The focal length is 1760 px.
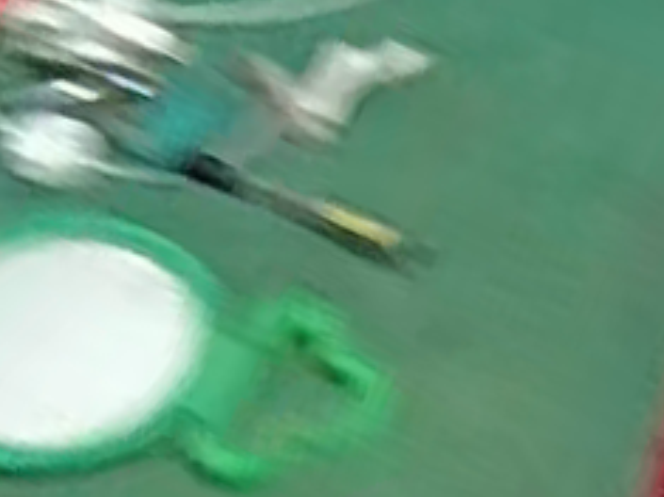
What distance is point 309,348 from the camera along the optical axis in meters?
0.618

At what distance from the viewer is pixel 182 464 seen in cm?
59.3

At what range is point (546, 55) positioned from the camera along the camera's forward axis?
0.790 meters

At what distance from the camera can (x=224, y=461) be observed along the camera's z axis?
590 mm

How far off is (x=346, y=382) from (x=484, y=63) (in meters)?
0.222

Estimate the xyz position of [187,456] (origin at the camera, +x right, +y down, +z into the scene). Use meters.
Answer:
(-0.049, 0.070, 0.593)

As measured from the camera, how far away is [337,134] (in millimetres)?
716

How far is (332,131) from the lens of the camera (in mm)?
719

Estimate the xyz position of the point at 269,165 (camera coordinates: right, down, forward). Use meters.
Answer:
(-0.024, -0.032, 0.696)

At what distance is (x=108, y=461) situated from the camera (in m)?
0.595

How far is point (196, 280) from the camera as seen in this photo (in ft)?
2.114

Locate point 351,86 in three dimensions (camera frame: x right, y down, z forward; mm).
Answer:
(8, -67, 738)

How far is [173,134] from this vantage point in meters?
0.709
